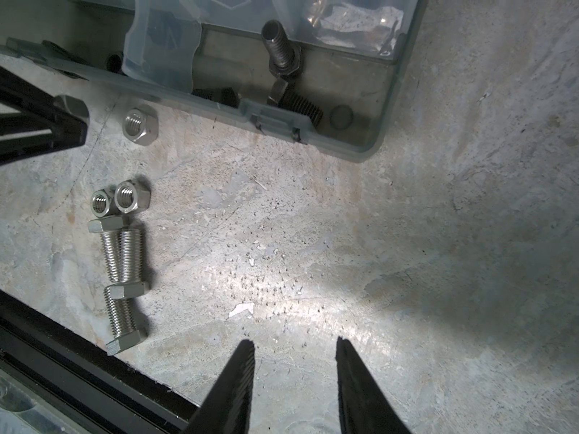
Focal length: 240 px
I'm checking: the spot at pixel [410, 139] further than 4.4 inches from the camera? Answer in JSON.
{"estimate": true}
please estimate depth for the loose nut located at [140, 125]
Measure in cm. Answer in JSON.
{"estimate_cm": 20}
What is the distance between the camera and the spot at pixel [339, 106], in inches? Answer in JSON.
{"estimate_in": 6}
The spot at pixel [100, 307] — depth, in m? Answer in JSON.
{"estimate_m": 0.22}
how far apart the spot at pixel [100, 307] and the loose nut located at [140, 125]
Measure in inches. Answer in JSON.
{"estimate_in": 6}
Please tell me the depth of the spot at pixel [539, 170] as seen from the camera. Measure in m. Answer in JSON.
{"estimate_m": 0.13}
